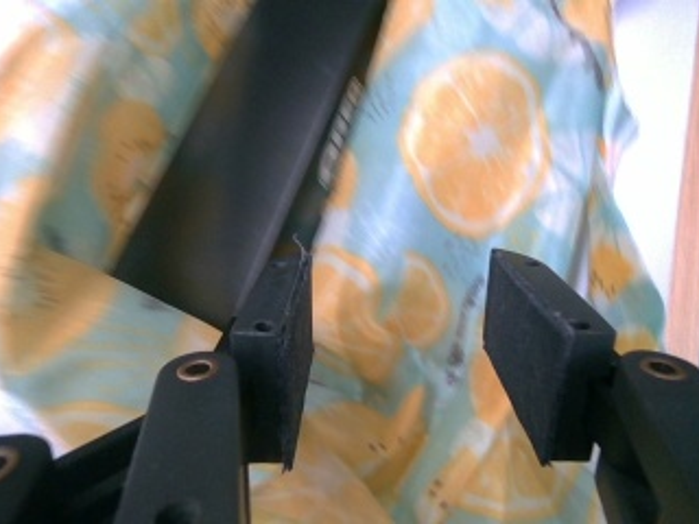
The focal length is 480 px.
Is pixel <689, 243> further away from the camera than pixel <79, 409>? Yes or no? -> Yes
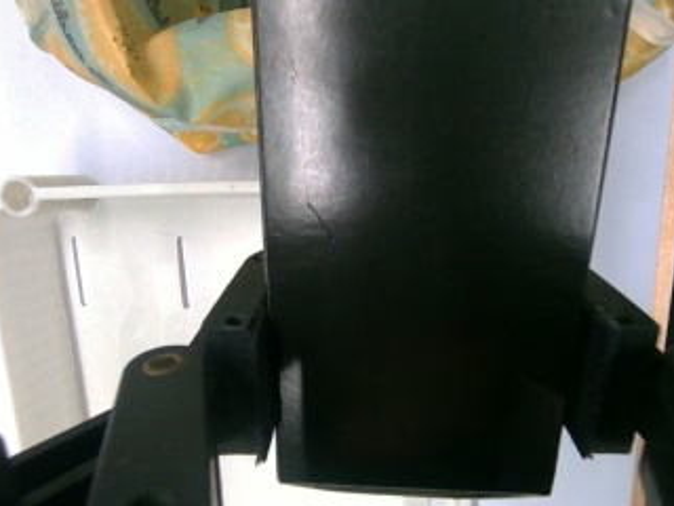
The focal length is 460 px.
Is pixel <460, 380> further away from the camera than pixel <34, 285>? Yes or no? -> No
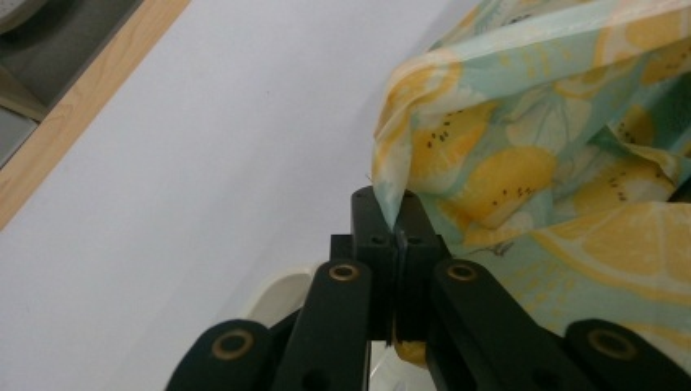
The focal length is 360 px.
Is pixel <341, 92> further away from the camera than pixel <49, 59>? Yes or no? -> No
